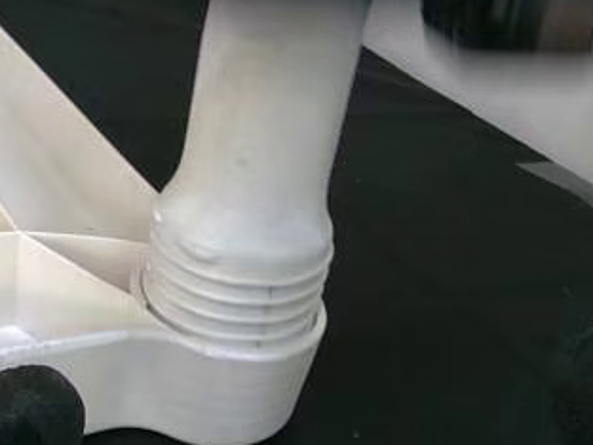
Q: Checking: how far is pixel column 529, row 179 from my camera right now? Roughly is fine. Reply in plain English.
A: The distance from the camera to pixel column 529, row 179 is 55 centimetres.
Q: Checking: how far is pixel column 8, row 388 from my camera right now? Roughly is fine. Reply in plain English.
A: The distance from the camera to pixel column 8, row 388 is 8 centimetres.
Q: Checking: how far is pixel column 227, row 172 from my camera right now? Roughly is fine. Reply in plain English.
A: The distance from the camera to pixel column 227, row 172 is 20 centimetres.
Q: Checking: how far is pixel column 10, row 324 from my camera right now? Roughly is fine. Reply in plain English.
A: The distance from the camera to pixel column 10, row 324 is 21 centimetres.
